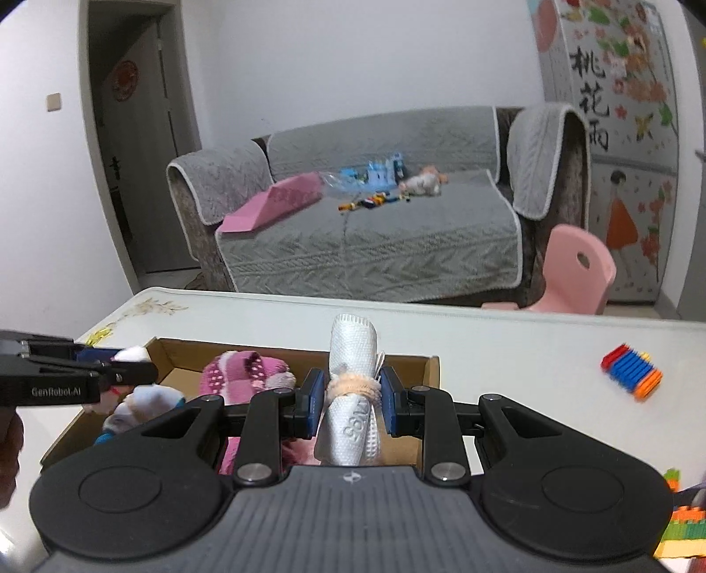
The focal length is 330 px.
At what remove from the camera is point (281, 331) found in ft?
1.354

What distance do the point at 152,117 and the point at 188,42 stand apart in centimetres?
58.1

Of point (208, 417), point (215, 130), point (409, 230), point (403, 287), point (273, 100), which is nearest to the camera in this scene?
point (208, 417)

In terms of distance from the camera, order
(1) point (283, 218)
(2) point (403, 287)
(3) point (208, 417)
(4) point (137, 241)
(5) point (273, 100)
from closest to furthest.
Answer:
(3) point (208, 417)
(2) point (403, 287)
(1) point (283, 218)
(5) point (273, 100)
(4) point (137, 241)

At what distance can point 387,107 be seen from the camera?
4.659 feet

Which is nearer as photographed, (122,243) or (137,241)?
(122,243)

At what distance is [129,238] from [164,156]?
33.28 inches

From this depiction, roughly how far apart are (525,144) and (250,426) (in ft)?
3.369

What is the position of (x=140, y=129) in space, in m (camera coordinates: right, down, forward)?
(-1.479, -1.217, 1.727)

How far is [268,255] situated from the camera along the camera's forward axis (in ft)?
3.978

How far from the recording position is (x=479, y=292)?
1.001 m

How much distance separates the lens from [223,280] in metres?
1.425

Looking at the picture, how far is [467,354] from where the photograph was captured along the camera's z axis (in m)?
0.323

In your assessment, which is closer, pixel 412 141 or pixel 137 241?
pixel 412 141

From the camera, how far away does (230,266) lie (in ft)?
4.327

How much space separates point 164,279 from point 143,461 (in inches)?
100.94

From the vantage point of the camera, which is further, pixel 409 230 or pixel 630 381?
pixel 409 230

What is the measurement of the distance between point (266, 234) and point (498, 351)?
1.043 m

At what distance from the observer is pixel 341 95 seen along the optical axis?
1459 mm

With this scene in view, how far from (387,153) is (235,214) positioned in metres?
0.736

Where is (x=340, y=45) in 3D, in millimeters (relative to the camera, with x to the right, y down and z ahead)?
(-57, -1321, 1312)

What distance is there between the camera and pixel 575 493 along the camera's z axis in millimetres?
42

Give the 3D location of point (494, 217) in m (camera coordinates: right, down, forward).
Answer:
(0.433, -0.257, 0.913)
